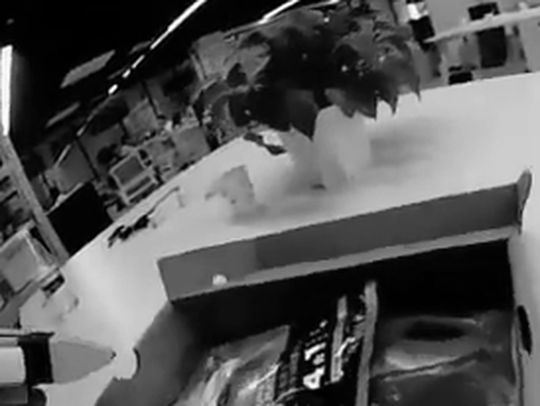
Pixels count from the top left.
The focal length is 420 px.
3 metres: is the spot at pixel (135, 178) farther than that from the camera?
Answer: yes
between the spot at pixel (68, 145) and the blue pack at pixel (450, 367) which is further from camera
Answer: the spot at pixel (68, 145)
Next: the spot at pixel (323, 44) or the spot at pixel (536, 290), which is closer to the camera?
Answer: the spot at pixel (536, 290)
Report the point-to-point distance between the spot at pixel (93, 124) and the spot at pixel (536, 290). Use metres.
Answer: 6.5 metres
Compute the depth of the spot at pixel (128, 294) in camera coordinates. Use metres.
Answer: 0.7 metres
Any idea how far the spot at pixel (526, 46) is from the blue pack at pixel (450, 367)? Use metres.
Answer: 3.1 metres
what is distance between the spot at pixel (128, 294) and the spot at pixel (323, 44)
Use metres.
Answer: 0.5 metres
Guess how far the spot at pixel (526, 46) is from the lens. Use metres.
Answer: 2.5 metres
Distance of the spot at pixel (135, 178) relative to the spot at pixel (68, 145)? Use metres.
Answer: 1.7 metres
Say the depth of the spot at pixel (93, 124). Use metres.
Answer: 5.9 metres
